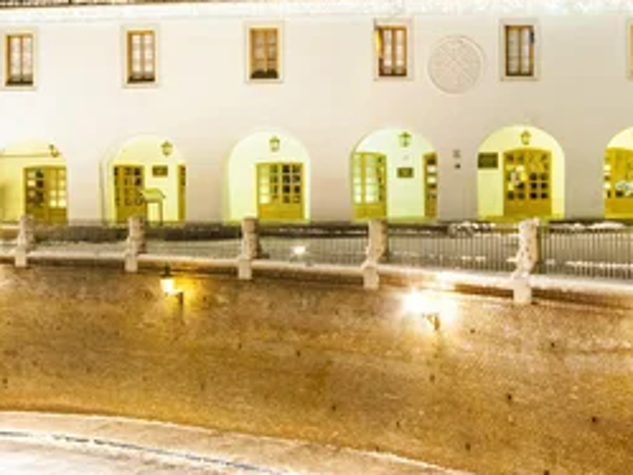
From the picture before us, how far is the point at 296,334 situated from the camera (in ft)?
76.5

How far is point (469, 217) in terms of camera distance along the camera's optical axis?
2893cm

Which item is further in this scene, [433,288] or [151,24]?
[151,24]

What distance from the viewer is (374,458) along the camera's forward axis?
21483 millimetres

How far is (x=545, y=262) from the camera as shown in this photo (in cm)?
1907

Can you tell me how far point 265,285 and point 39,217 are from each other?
10984 millimetres

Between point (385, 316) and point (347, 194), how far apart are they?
8.02 meters

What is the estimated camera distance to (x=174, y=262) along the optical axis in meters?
25.0

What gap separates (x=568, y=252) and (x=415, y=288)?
9.83 ft

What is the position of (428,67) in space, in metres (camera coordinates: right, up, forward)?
(2.49, 3.81, 29.02)

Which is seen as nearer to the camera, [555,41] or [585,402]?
[585,402]

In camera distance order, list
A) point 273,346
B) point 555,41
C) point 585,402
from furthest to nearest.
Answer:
1. point 555,41
2. point 273,346
3. point 585,402

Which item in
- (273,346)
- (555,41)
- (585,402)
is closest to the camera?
(585,402)

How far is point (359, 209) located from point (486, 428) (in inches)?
453

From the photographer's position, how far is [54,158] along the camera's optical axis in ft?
108

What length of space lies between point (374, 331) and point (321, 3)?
33.0 feet

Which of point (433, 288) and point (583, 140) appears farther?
point (583, 140)

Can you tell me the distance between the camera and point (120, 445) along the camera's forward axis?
24.0 meters

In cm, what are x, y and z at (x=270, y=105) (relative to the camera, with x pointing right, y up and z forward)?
(-103, 299, 2967)

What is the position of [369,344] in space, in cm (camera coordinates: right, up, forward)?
(90, -177, 2202)

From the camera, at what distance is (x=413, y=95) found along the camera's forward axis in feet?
95.5

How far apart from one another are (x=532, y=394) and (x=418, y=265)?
3.20 meters

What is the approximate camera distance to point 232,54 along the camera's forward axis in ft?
97.8
